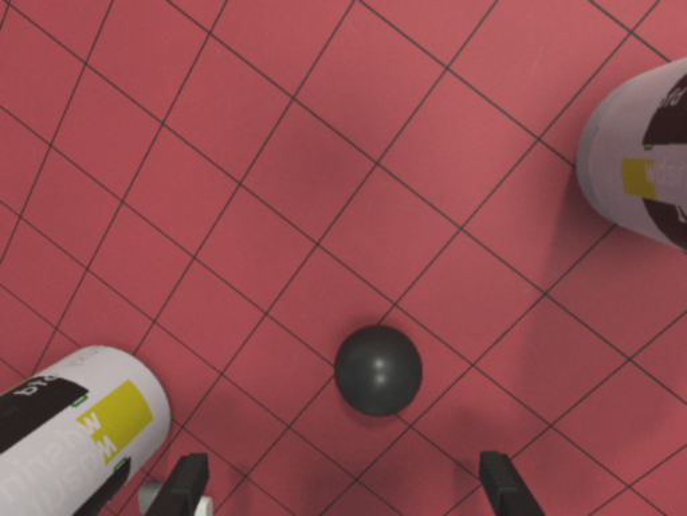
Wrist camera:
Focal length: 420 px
For this image, determine the depth of the spot at (138, 7).
a: 188 millimetres
b: 337 millimetres
c: 607 millimetres
Answer: a
Tell me how far into the scene the can at (78, 433) sits, measured from the camera.
a: 183 millimetres
b: 103 millimetres
Answer: a
closest to cam between the spot at (285, 290) and the ball at (377, 370)?
a: the spot at (285, 290)
b: the ball at (377, 370)
Answer: b
Can you estimate how far the ball at (377, 370) is from the can at (78, 433)?
a: 275 millimetres
b: 193 millimetres
c: 135 millimetres
Answer: c
